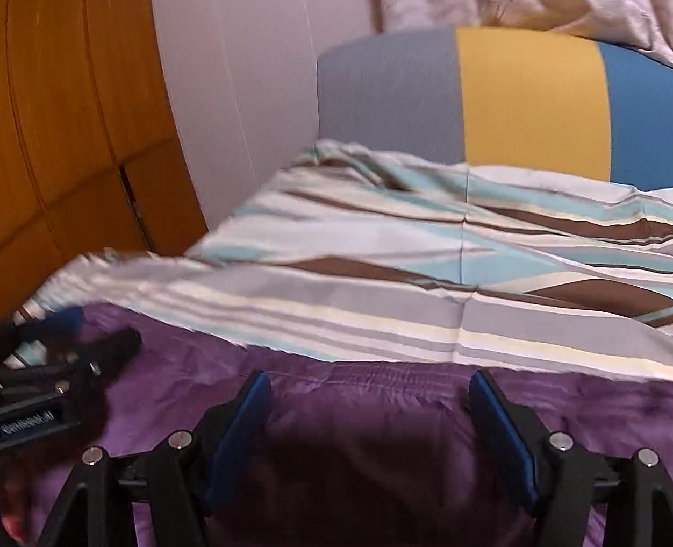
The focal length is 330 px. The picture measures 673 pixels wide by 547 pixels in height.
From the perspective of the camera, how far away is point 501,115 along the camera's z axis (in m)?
0.646

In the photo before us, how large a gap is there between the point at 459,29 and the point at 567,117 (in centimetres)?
35.3

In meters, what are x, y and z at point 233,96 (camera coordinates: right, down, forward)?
(-0.465, -0.775, 1.257)

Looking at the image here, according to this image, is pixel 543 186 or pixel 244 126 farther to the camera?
pixel 244 126

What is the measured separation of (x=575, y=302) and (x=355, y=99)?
28.91 inches

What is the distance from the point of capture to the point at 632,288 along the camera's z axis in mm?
239

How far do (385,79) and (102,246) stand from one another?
1263mm

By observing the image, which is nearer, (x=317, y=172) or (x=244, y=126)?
(x=317, y=172)

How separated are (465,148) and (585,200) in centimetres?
31.2

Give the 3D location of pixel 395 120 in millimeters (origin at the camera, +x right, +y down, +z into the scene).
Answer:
(140, -385, 757)

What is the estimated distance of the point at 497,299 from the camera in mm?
289

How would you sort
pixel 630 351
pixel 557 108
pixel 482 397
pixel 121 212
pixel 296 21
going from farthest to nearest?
pixel 121 212
pixel 296 21
pixel 557 108
pixel 630 351
pixel 482 397

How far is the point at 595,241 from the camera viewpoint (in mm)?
466

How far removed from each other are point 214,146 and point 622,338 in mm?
1642

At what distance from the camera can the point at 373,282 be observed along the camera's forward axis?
0.347 meters

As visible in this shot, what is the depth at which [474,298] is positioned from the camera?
11.66 inches

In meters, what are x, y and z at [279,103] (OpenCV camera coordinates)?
(-0.242, -0.685, 1.200)

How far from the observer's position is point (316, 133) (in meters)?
1.210

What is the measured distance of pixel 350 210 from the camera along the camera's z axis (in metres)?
0.592

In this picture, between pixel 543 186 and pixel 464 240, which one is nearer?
pixel 464 240

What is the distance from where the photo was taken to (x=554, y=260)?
0.332 m

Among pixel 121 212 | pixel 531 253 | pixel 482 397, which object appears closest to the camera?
pixel 482 397

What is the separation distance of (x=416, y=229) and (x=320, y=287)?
17.7 centimetres
